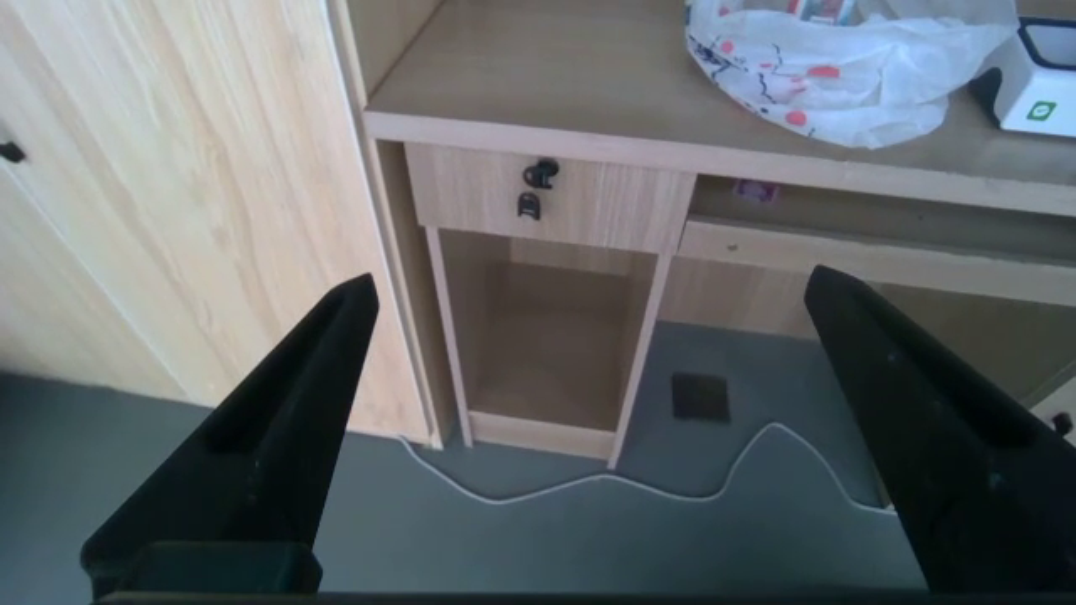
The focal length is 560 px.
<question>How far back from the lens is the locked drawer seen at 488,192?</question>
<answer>~577 millimeters</answer>
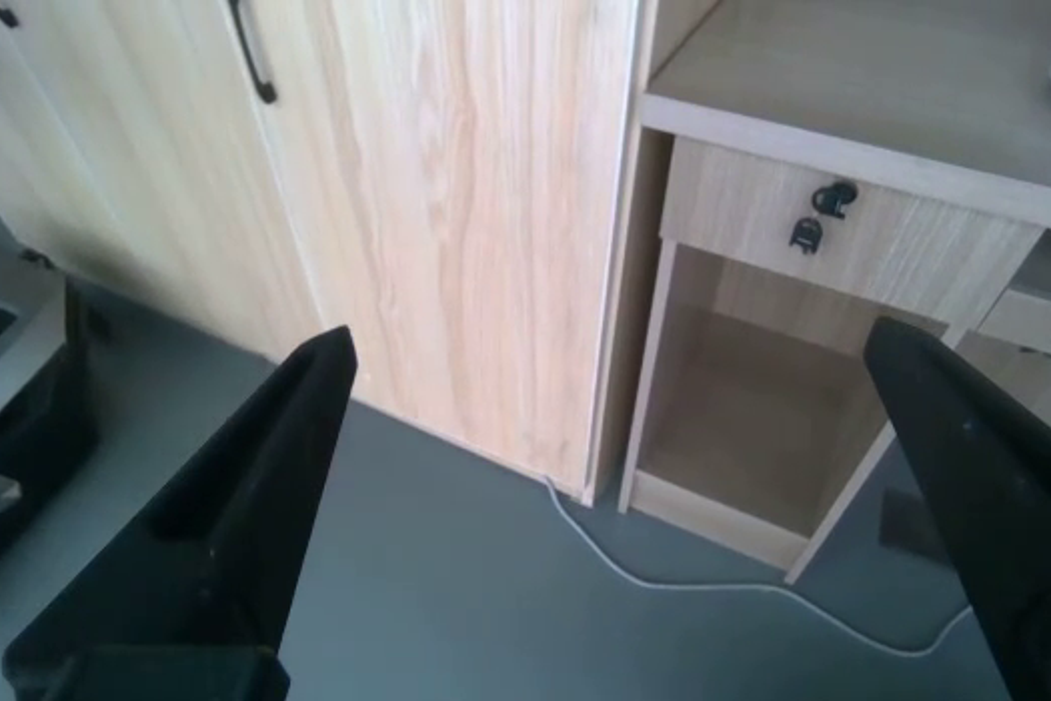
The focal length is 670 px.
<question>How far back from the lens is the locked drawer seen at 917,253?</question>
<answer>~550 millimeters</answer>
